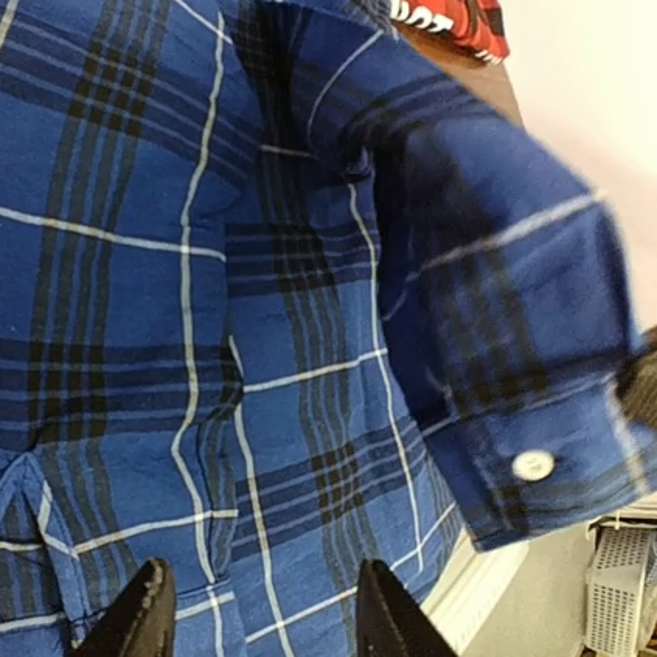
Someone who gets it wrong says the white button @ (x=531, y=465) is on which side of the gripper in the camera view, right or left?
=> left
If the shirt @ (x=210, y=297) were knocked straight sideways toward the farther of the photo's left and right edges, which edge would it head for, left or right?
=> right
